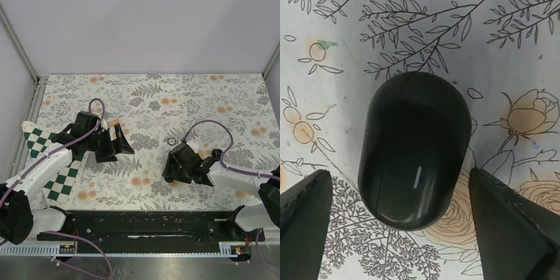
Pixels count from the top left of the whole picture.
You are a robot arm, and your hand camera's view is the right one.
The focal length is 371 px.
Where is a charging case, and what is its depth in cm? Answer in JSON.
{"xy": [413, 142], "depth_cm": 12.7}
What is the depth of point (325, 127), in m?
0.173
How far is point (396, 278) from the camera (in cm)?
19.4
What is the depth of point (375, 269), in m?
0.197
